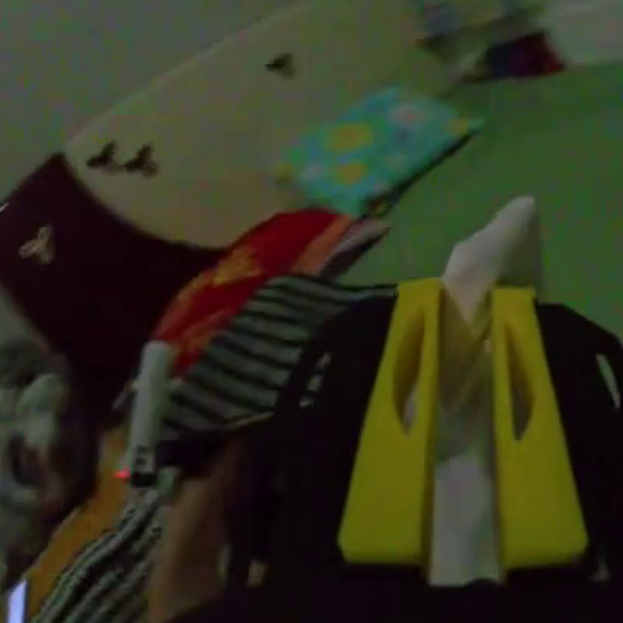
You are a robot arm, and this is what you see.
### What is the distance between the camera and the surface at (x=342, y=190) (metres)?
Its depth is about 1.187 metres.

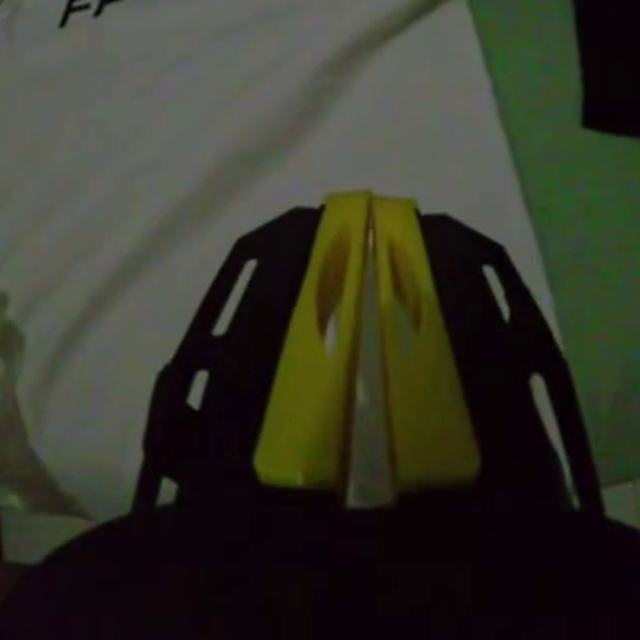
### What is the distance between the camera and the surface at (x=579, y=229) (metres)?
Its depth is about 0.245 metres.

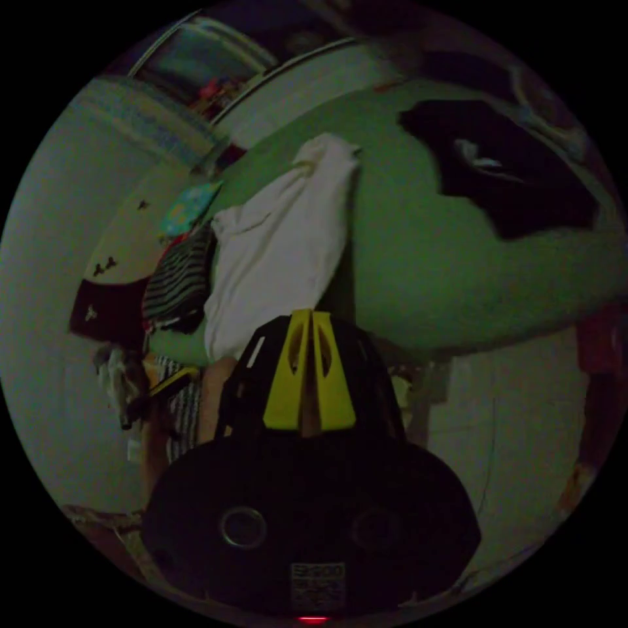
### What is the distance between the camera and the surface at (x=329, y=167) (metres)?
Its depth is about 0.410 metres.

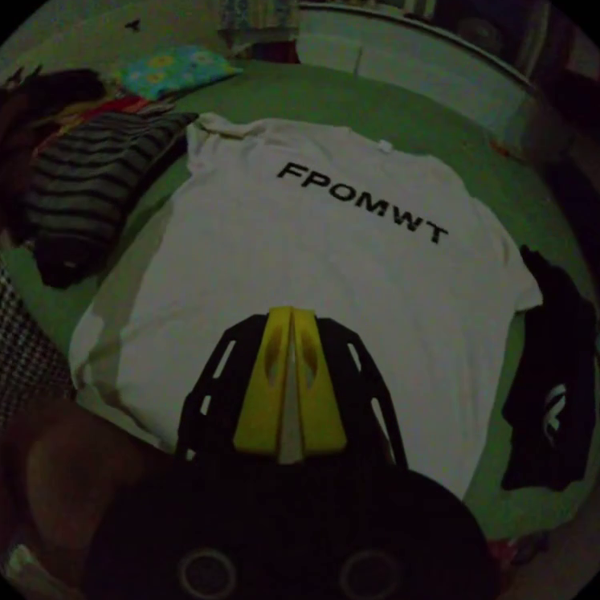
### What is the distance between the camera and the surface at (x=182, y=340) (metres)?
Its depth is about 0.256 metres.

